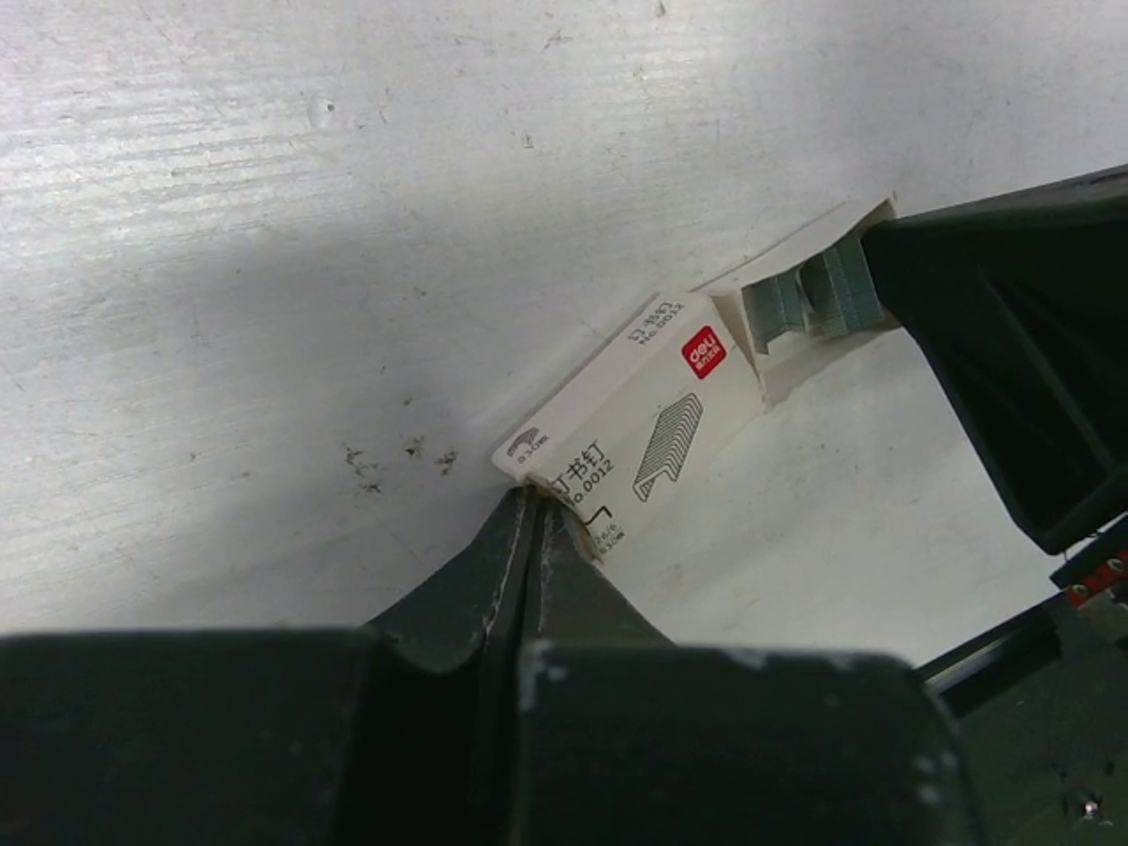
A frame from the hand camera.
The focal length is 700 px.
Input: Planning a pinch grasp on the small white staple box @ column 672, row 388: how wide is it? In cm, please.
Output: From the image, the width of the small white staple box @ column 672, row 388 is estimated at 3.1cm.
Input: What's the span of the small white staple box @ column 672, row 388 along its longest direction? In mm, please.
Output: End to end, the small white staple box @ column 672, row 388 spans about 50mm.
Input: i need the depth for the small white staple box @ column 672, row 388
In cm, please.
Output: The small white staple box @ column 672, row 388 has a depth from the camera of 14.2cm.
